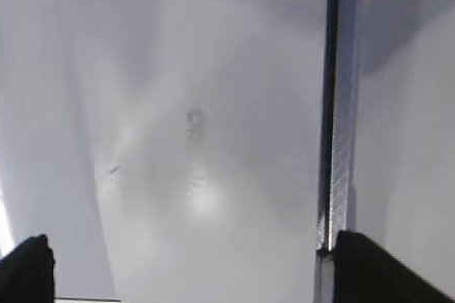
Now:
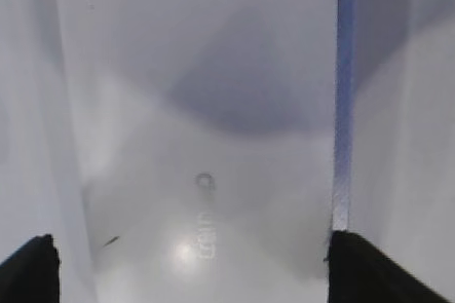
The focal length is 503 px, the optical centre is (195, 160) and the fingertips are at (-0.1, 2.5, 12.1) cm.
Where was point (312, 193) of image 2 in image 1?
[302, 141]
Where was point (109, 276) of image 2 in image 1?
[113, 204]
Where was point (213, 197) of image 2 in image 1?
[206, 136]
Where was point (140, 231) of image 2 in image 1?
[140, 165]
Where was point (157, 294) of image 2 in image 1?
[157, 225]
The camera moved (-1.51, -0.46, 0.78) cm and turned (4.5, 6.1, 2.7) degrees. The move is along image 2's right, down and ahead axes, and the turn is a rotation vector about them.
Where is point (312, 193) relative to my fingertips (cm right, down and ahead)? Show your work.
In image 1: (302, 141)
Lens distortion: small
Without the rotation = (302, 141) rotated by (-4.5, -6.1, -2.7) degrees = (247, 177)
Parallax in x = 247 - 312 = -65 px
Pixels from centre = 247 - 195 = 52 px
Depth = (focal length * move right - pixels from centre * move ahead) / parallax = (503 * (-1.51) - 52 * 0.78) / (-65) = (-759.53 - 40.56) / (-65) = -800.09 / (-65) = 12.3 cm
Right of the camera = (x - centre x) * depth / focal length = (312 - 195) * 12.3 / 503 = 2.9 cm
Down from the camera = (y - centre y) * depth / focal length = (193 - 160) * 12.3 / 503 = 0.8 cm
From the fingertips = (right, down, depth) - fingertips = (2.9, 0.8, 12.3) - (-0.1, 2.5, 12.1) = (3.0, -1.7, 0.2) cm
Would closing now pinch that exact spot? maybe
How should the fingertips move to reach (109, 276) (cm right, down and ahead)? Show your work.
In image 1: (113, 204)
Lens distortion: small
Without the rotation = (113, 204) rotated by (-4.5, -6.1, -2.7) degrees = (59, 251)
Parallax in x = 59 - 109 = -50 px
Pixels from centre = 59 - 195 = -136 px
Depth = (focal length * move right - pixels from centre * move ahead) / parallax = (503 * (-1.51) - (-136) * 0.78) / (-50) = (-759.53 - (-106.08)) / (-50) = -653.45 / (-50) = 13.1 cm
Right of the camera = (x - centre x) * depth / focal length = (109 - 195) * 13.1 / 503 = -2.2 cm
Down from the camera = (y - centre y) * depth / focal length = (276 - 160) * 13.1 / 503 = 3.0 cm
From the fingertips = (right, down, depth) - fingertips = (-2.2, 3.0, 13.1) - (-0.1, 2.5, 12.1) = (-2.1, 0.5, 1.0) cm
Would closing now pinch that exact spot? maybe
